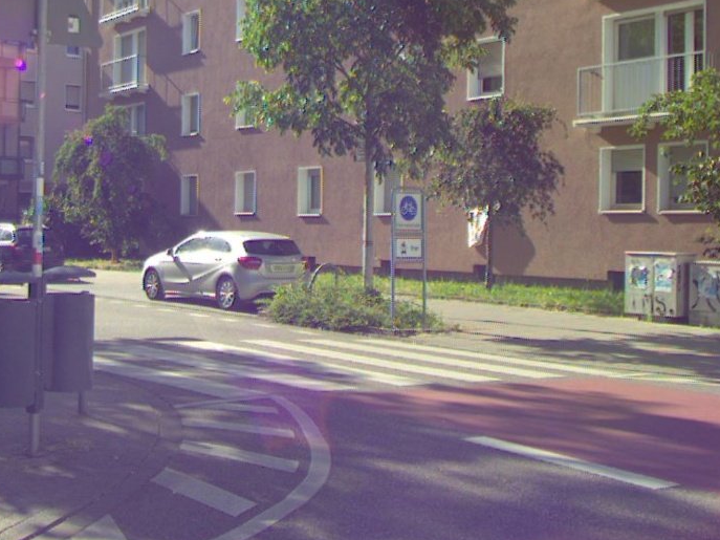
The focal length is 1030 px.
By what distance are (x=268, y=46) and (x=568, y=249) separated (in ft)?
30.9

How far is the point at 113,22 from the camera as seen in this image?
129ft

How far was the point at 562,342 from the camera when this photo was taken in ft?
47.7

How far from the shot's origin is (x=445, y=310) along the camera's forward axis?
60.0 feet

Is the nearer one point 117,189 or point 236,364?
point 236,364

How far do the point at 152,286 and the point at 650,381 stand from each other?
40.2 ft

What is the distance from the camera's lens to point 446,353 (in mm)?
12486

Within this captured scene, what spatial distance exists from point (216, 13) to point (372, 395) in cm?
2768

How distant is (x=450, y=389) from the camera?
9275mm

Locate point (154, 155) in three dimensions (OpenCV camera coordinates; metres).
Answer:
(-7.58, -4.06, 37.39)

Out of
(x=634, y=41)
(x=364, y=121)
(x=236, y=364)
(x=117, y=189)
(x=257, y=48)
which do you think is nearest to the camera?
(x=236, y=364)

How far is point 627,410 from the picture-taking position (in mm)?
8896

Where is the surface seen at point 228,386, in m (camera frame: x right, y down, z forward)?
(-1.16, 0.98, 9.03)

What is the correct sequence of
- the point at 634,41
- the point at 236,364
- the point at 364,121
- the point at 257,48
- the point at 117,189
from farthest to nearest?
the point at 117,189
the point at 634,41
the point at 364,121
the point at 257,48
the point at 236,364

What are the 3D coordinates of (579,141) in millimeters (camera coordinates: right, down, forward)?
(4739, -2787, 24182)

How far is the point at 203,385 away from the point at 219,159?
85.5 feet

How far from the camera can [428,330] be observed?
15.4 metres

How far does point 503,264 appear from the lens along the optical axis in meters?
25.8

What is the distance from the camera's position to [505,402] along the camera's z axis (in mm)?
8886

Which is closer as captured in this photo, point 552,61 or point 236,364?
point 236,364

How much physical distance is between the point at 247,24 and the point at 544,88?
1025 centimetres

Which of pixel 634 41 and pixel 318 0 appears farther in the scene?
pixel 634 41

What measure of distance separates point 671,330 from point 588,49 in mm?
9651
